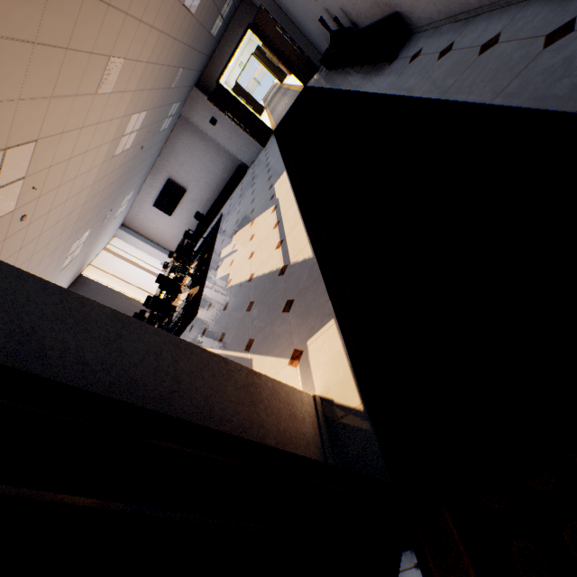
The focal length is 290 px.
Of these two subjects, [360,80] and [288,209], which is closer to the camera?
[288,209]

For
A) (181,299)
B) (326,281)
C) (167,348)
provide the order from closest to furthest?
(167,348) → (326,281) → (181,299)

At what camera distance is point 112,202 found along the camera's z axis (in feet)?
27.4

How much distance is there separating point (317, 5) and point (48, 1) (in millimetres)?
6320

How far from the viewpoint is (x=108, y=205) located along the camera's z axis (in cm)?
813

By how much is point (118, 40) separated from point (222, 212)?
816cm

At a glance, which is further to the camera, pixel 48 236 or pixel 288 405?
pixel 48 236

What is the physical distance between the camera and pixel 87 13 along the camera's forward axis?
271cm

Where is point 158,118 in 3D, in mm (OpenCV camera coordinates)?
(-3475, -4533, 7695)

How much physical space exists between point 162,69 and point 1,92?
14.4 ft

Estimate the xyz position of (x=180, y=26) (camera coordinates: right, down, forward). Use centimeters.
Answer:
(-197, -478, 527)

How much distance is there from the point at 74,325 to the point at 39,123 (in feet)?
9.92

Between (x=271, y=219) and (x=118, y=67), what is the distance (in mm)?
3039

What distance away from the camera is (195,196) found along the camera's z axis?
12.4 m

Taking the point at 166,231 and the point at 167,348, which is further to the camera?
the point at 166,231

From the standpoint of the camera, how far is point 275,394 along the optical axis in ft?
6.10

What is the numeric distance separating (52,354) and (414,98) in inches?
157

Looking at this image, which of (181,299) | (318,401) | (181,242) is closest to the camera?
(318,401)

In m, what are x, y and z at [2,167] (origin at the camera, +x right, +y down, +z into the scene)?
(-2.84, -1.20, 2.86)

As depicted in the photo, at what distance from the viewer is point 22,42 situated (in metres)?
2.23

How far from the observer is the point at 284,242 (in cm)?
433

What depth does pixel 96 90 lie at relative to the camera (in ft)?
12.3

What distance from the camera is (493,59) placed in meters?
2.48
